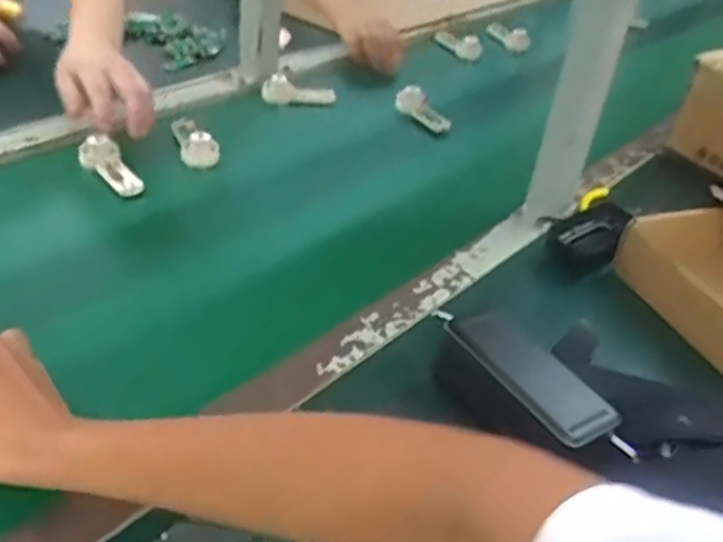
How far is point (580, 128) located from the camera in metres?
0.718

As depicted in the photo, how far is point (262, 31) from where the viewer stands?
94.1 centimetres

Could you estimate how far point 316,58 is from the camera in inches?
42.94

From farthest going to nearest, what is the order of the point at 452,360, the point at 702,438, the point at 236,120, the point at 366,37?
the point at 366,37
the point at 236,120
the point at 452,360
the point at 702,438

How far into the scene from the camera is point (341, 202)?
29.53 inches

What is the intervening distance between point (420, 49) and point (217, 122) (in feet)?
1.496

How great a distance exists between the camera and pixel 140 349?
0.650 m

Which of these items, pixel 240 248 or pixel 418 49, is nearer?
pixel 240 248

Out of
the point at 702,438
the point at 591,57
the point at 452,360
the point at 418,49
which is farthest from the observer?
the point at 418,49

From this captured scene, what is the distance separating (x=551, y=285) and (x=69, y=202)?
1.512ft

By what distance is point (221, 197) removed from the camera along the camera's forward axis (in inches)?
30.03

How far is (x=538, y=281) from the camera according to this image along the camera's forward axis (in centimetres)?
70.3

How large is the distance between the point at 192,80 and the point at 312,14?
28.2 centimetres

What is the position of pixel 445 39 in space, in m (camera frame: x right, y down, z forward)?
(0.128, -0.352, 1.170)

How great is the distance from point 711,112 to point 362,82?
44.0 centimetres

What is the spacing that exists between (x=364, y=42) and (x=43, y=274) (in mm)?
544

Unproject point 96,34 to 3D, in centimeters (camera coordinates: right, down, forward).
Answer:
(-28.4, -25.4, 82.4)

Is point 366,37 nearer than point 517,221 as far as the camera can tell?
No

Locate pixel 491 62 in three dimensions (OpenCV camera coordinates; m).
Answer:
(0.197, -0.315, 1.162)

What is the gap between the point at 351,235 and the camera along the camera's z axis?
0.712 metres

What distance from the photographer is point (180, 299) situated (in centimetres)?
66.1

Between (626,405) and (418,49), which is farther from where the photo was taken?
(418,49)

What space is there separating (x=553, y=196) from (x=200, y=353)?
14.86 inches
